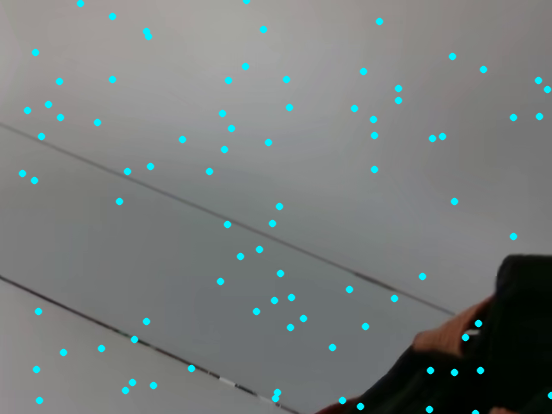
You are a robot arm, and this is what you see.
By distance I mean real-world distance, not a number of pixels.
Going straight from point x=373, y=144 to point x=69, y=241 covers five hundred ten millimetres.
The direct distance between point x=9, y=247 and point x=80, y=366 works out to two hundred twenty-six millimetres.
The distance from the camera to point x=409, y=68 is four hundred one millimetres.
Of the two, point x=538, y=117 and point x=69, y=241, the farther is point x=69, y=241.
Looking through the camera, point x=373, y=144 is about four hundred fifty-seven millimetres away.
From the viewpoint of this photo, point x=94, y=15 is four hundred sixty-eight millimetres away.
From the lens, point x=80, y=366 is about eight hundred seventy-seven millimetres away.
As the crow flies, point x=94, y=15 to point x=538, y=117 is three hundred seventy-eight millimetres.
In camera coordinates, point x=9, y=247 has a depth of eight hundred fifty millimetres.
